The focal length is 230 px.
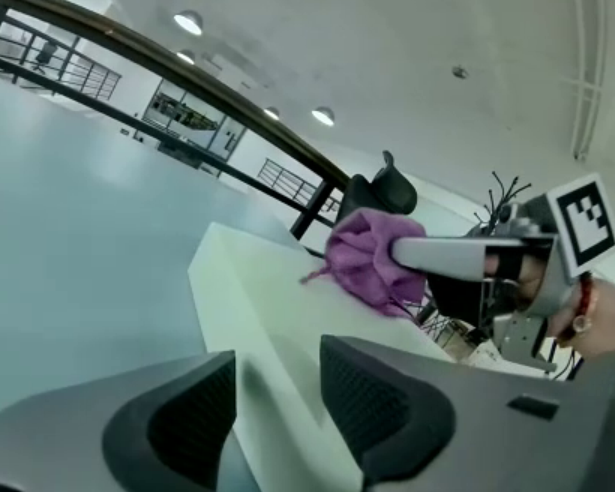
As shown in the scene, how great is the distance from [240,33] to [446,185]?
4.97m

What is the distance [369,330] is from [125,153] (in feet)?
1.66

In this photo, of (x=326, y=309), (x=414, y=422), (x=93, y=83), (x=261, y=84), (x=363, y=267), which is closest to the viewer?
(x=414, y=422)

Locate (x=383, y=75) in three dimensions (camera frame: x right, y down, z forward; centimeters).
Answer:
(137.1, -288.9, 323.0)

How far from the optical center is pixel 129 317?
0.12m

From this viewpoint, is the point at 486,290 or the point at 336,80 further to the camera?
the point at 336,80

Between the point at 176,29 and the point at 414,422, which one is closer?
the point at 414,422

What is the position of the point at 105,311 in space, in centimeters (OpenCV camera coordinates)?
(-12.5, 4.4, 10.8)

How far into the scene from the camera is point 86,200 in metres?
0.17

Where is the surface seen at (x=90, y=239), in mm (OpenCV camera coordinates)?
(-181, -3, 142)

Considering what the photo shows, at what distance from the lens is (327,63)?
3529 millimetres

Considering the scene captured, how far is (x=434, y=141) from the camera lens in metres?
3.61

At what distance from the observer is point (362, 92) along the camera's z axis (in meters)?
3.93

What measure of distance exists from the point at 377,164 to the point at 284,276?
4835 millimetres

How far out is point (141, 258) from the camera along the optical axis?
0.17 m

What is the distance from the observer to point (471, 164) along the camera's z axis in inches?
121.87

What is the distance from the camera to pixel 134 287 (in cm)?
14.0

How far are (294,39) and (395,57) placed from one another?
1863mm

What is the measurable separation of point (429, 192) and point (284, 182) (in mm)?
3966

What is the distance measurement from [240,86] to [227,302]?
22.153 feet

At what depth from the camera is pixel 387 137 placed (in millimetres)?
4304

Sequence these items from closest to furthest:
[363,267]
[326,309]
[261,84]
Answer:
[326,309] → [363,267] → [261,84]
